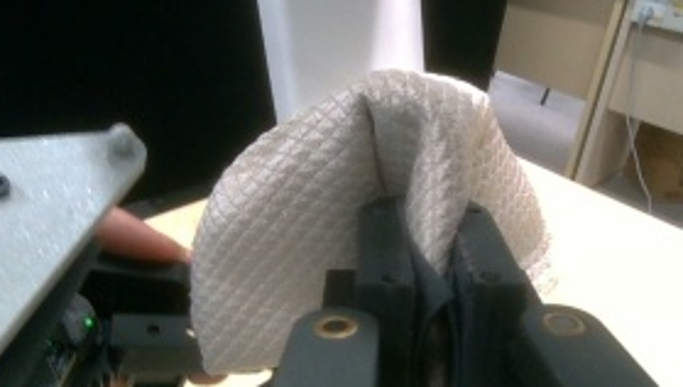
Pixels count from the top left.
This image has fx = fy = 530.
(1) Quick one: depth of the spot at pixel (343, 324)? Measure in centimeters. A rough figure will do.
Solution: Looks like 7 cm.
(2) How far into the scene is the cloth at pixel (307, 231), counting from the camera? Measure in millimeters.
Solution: Close to 101 mm.
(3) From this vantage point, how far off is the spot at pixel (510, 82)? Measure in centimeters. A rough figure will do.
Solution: The depth is 284 cm.
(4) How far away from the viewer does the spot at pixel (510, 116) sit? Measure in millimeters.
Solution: Roughly 2429 mm from the viewpoint.
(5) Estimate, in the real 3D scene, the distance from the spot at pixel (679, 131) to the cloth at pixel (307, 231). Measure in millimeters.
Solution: About 1741 mm apart.
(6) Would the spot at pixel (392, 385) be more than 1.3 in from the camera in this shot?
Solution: yes
